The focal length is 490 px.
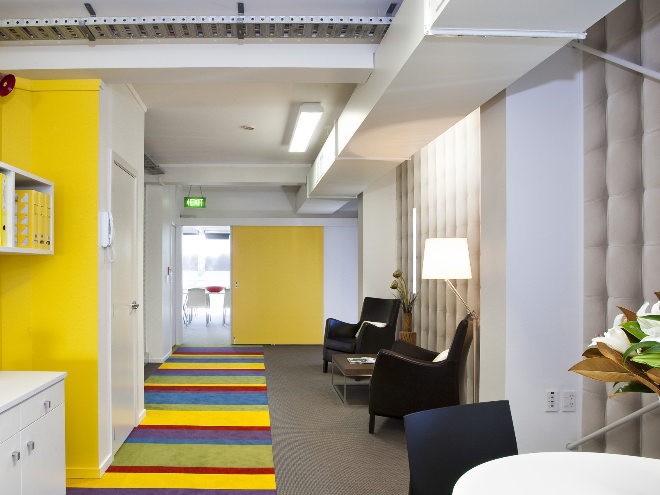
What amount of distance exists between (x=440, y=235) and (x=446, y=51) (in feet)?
8.61

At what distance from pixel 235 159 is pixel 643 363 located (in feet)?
20.0

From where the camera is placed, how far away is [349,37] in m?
3.00

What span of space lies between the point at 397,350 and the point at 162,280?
3665 mm

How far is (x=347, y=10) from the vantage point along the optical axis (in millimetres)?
2862

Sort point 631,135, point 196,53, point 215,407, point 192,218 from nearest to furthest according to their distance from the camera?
point 631,135 → point 196,53 → point 215,407 → point 192,218

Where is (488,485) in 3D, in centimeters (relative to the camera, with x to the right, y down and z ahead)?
(42, 65, 141)

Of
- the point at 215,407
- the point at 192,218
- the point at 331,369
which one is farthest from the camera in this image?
the point at 192,218

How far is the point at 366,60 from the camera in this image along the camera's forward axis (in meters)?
3.13

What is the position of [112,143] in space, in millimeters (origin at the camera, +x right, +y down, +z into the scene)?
(-1490, -714, 3203)

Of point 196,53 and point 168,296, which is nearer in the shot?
point 196,53

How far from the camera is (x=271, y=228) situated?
352 inches

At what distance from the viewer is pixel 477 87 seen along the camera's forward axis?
2.79 metres

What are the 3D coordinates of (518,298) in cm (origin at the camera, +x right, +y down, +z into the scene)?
(98, 28, 281)

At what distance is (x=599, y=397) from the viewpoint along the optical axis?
270 centimetres

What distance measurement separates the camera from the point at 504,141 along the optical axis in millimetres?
2875

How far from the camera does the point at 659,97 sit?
2.35m

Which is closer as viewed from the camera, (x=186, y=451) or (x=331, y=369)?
(x=186, y=451)

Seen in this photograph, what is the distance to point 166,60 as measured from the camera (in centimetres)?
295

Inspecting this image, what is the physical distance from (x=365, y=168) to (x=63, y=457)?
3698mm

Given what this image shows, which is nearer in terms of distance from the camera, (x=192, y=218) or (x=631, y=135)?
(x=631, y=135)

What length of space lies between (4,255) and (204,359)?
15.3ft

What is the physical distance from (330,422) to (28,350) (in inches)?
102
